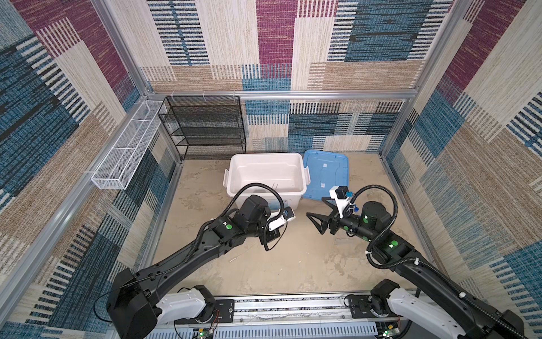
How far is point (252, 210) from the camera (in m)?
0.570
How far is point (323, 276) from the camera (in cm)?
81.9
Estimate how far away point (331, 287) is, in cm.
79.4
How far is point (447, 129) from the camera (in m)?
0.823
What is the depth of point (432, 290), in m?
0.481
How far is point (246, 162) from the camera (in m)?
1.022
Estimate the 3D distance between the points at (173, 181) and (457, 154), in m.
1.290
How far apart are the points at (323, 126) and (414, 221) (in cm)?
64.3
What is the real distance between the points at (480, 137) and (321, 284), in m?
0.726
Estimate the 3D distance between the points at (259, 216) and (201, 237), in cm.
16.1
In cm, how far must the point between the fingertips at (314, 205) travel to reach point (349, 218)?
12.6
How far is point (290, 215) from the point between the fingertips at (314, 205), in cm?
12.6
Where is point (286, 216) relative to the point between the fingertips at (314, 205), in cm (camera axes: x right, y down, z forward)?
-10.2, 1.9, -8.8
